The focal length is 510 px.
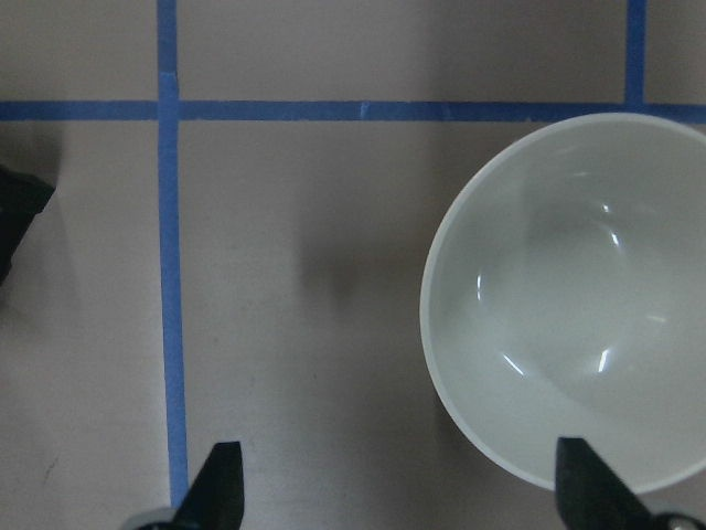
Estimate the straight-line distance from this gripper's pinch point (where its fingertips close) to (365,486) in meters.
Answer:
0.128

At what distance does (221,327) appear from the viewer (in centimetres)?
26.5

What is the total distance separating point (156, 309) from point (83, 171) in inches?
3.05

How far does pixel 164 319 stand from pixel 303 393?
0.267ft

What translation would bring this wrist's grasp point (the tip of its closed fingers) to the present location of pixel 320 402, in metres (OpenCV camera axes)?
(-0.031, 0.014, 0.109)

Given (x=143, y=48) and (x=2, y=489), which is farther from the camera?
(x=2, y=489)

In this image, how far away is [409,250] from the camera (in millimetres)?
262

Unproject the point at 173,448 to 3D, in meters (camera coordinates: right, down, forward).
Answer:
(-0.096, 0.096, 0.270)

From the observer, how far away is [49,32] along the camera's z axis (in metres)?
0.248

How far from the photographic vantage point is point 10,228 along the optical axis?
0.807ft

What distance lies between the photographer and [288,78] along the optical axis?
25.2cm

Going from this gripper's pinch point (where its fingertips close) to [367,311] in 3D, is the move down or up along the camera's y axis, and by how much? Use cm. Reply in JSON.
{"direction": "up", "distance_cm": 3.4}

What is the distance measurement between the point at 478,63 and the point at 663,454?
0.196 m

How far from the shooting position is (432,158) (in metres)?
0.258

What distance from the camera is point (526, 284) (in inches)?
10.35

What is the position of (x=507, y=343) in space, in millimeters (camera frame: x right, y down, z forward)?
(79, 40, 266)

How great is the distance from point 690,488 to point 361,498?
0.182m

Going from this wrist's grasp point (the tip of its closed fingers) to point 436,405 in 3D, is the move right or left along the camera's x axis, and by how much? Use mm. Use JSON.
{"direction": "right", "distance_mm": 30}

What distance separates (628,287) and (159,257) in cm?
23.7

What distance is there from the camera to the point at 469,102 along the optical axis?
0.837 feet

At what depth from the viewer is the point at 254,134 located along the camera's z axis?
25.5 centimetres

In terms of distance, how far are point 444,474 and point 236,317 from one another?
0.138m

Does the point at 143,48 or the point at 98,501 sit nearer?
the point at 143,48

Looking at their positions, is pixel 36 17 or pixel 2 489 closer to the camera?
pixel 36 17

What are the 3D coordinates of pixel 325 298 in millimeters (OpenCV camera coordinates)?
(-15, 16, 264)
